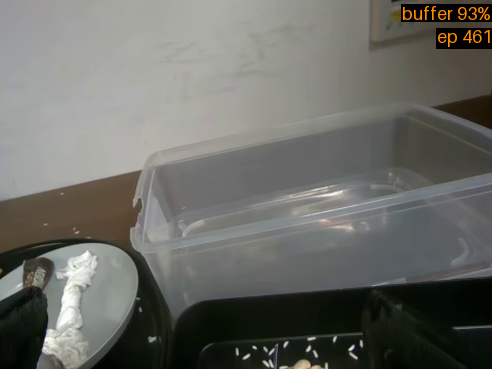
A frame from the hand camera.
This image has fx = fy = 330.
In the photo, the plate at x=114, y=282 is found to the left of the gripper.
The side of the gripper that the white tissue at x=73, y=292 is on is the left.
